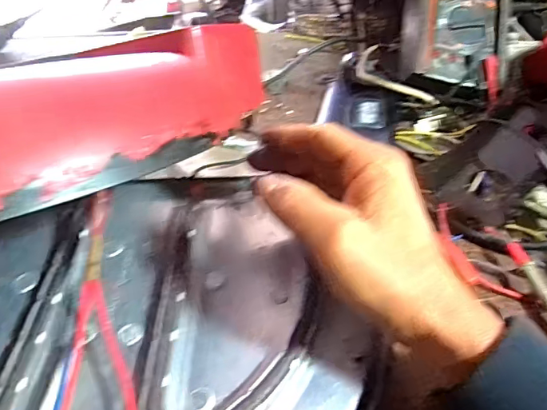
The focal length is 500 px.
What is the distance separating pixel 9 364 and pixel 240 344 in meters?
0.118

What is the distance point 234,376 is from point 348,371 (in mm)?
61

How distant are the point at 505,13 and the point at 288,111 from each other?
26.3 centimetres

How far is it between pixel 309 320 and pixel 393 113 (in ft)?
0.947

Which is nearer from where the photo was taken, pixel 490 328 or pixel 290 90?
pixel 490 328

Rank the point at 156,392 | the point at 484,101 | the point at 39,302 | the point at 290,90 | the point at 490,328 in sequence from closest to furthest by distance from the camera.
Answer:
the point at 490,328
the point at 156,392
the point at 39,302
the point at 484,101
the point at 290,90

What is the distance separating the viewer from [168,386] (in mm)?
266

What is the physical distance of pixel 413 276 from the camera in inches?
9.30

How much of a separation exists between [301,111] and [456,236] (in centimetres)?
21.7

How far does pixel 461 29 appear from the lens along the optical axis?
493 millimetres

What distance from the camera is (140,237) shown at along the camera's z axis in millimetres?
349

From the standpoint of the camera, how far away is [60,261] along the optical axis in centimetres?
32.4

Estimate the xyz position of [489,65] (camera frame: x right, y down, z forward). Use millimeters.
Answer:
(230, -148, 497)

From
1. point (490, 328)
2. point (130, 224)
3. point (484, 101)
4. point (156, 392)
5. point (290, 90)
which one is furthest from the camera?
point (290, 90)

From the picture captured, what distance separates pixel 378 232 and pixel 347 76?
0.325 meters

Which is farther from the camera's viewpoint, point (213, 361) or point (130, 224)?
point (130, 224)

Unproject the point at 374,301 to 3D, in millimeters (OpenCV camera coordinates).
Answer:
(48, 44, 237)

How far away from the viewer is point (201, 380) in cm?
27.7

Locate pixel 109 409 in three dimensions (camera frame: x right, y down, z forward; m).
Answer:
(-0.079, 0.098, 0.265)

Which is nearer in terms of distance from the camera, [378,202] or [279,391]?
[378,202]

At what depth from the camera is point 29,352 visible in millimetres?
281

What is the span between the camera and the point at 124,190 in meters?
0.384

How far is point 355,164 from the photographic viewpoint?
0.259 meters
